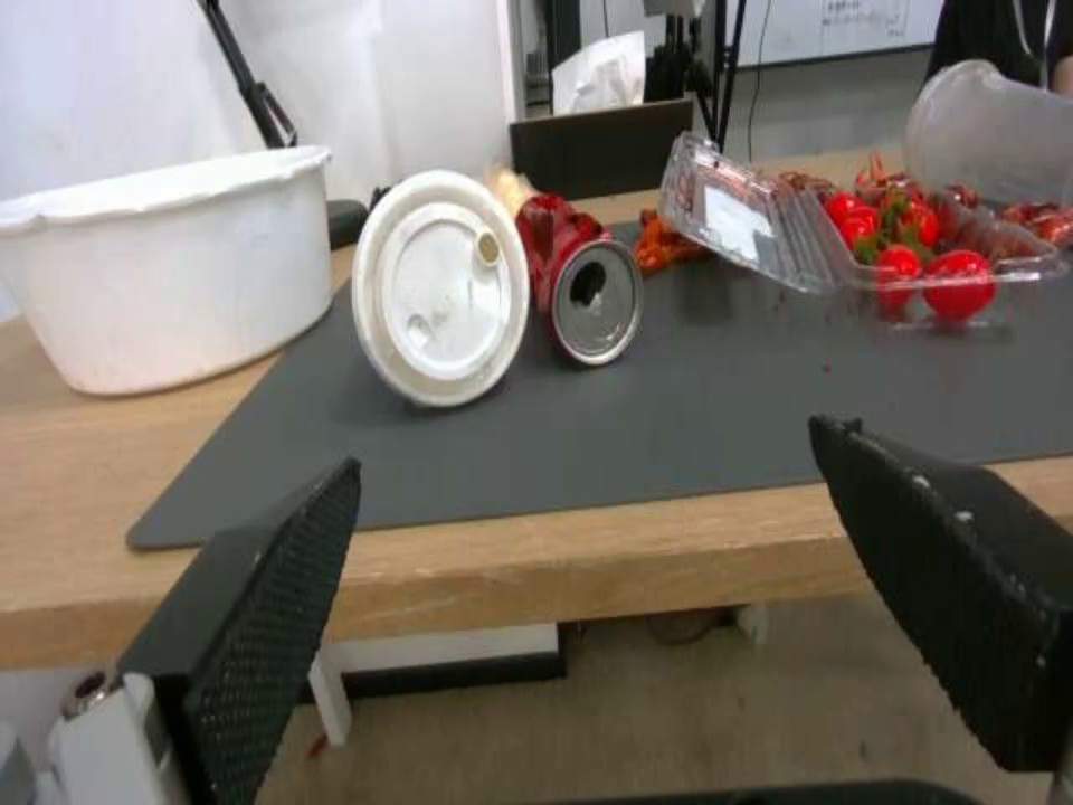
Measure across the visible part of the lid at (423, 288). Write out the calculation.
Physical size ≈ 8.7 cm
Edge pixels: (351, 288), (528, 288)
Size in pixels = 528 - 351 = 177 px
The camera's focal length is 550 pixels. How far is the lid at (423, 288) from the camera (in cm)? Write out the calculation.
Depth = focal length · physical size / size in pixels = 550 · 8.7 / 177 = 27.0 cm
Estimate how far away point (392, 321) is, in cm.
26.0
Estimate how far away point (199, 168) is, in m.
0.49
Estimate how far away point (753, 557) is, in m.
0.19
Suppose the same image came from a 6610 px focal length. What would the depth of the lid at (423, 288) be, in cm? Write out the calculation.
Depth = focal length · physical size / size in pixels = 6610 · 8.7 / 177 = 324.9 cm
